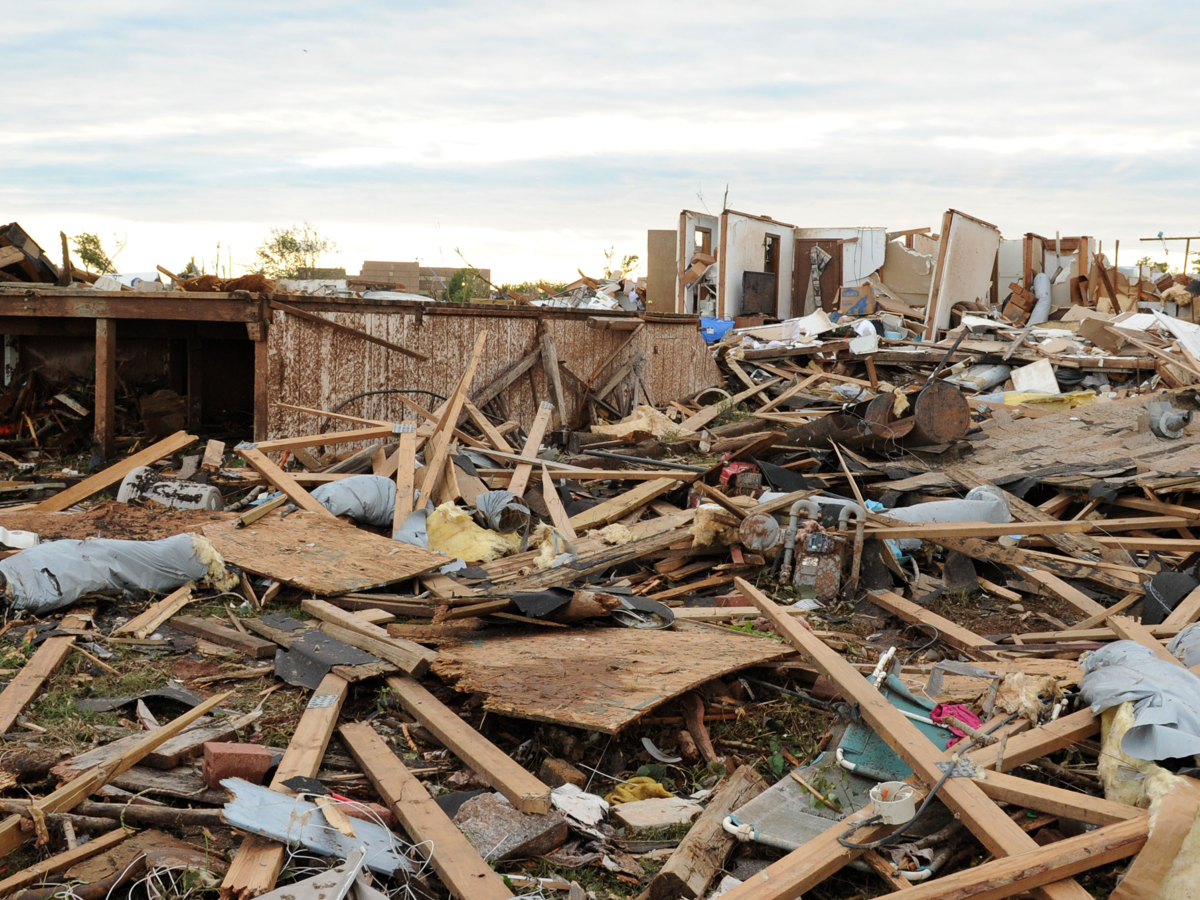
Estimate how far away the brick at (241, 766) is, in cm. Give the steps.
Endpoints: (203, 755), (279, 755)
Physical size ≈ 31.1 cm
Size in pixels = 279 − 203 = 76 px
Focal length ≈ 1240 px
Distance = focal length × physical size ÷ size in pixels = 1240 × 31.1 ÷ 76 = 507.4 cm
